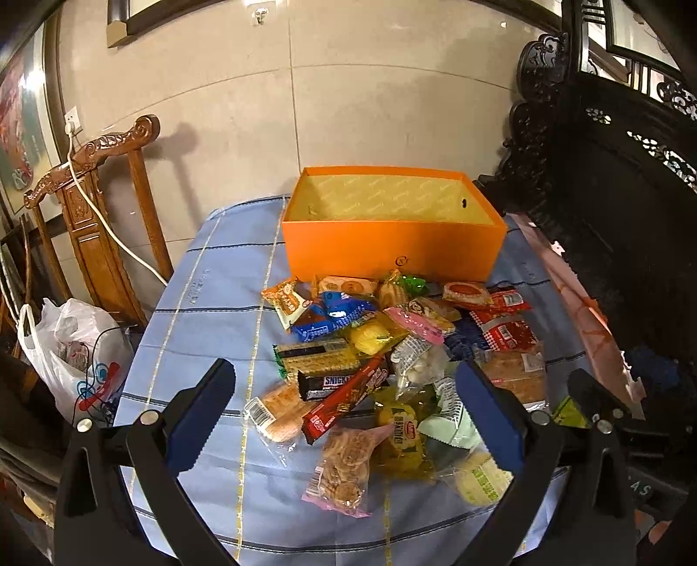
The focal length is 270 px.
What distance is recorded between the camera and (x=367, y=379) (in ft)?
0.88

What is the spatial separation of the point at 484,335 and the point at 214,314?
383 mm

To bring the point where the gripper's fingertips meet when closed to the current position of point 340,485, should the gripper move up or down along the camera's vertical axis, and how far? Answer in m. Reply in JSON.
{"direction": "down", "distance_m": 0.137}

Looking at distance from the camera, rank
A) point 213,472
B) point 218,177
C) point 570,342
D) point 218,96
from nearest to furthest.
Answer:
point 213,472
point 570,342
point 218,96
point 218,177

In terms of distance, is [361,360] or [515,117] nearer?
[361,360]

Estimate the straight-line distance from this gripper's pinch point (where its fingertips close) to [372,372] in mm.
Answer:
155

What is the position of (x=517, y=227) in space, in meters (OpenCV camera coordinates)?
(0.389, -0.131, 0.511)

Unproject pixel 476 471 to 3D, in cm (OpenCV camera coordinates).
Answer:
(13.1, 18.6, 19.8)

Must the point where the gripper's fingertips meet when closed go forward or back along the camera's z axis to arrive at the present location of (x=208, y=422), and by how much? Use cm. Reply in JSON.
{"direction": "back", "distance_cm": 5.2}

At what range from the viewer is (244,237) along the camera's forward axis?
0.51m

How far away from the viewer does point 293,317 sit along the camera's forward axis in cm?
35.5

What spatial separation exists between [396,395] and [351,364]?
0.196 ft

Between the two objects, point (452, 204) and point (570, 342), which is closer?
point (570, 342)

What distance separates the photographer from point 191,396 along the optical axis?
0.07m

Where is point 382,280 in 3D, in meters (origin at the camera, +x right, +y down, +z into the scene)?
(0.056, -0.008, 0.408)

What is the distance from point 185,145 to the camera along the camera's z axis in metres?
0.47

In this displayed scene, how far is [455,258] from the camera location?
0.38 m

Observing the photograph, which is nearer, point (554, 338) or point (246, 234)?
point (554, 338)

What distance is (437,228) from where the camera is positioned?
0.34 metres

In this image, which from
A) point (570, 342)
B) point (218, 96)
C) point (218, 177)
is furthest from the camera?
point (218, 177)

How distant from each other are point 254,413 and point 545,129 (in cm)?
70.8

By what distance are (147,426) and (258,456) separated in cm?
23.1

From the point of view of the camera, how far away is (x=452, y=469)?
8.43 inches

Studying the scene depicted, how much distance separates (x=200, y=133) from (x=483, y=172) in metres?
0.67

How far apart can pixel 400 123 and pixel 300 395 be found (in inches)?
20.89

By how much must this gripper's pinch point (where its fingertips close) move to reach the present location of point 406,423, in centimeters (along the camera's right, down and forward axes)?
(6.0, 10.2, 10.6)

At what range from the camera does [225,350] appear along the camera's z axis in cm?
33.2
